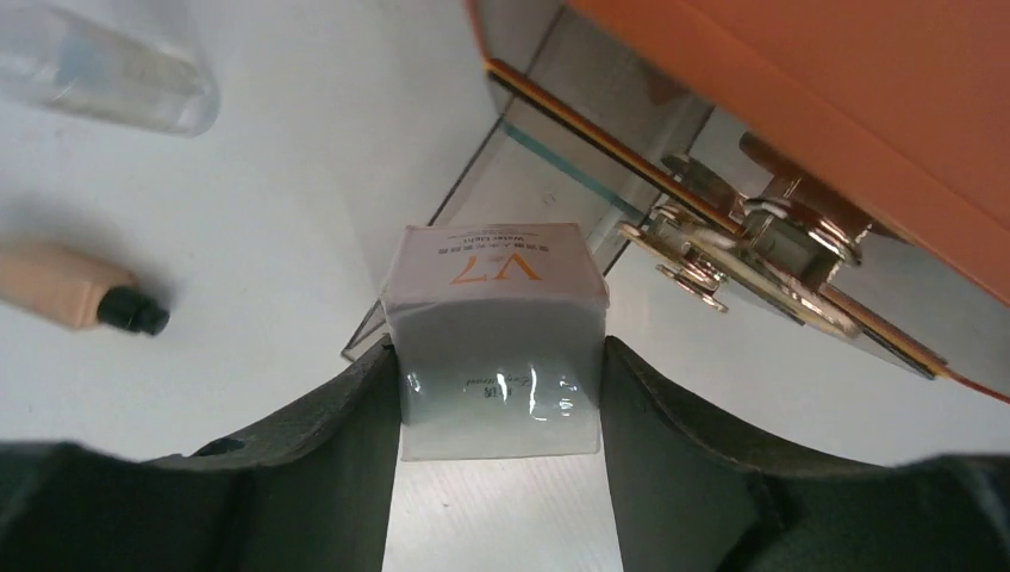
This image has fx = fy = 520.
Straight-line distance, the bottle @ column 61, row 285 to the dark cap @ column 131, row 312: 0.035 m.
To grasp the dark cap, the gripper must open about 0.021 m.
